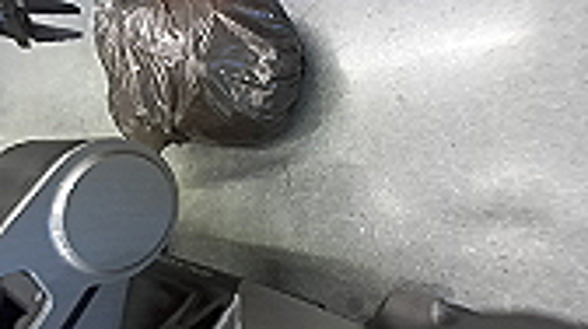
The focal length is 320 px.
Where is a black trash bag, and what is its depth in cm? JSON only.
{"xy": [204, 57], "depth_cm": 41.5}
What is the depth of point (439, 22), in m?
0.427
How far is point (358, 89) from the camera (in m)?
0.479
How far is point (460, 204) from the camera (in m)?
0.396
